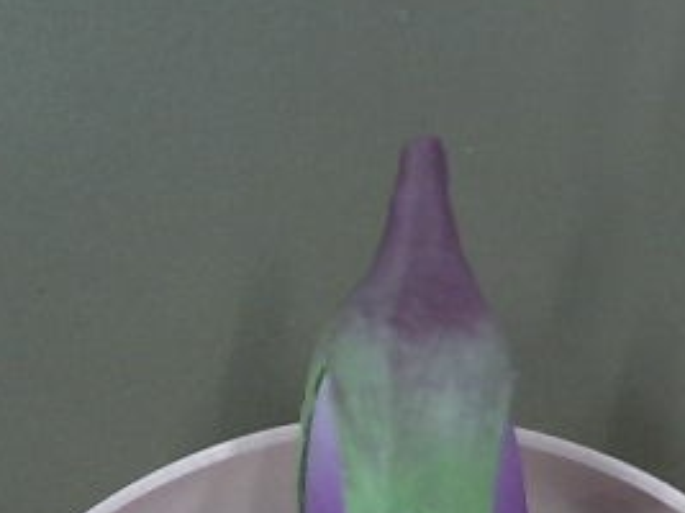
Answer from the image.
i need the depth for the surface at (481, 275)
(Unit: mm) -> Approximately 243 millimeters
What's the distance to the surface at (247, 185) from the camera position? (Unit: mm) -> Approximately 256 millimeters
what's the real distance the surface at (247, 185) to the surface at (481, 275)
(Unit: mm) -> Approximately 53 millimeters
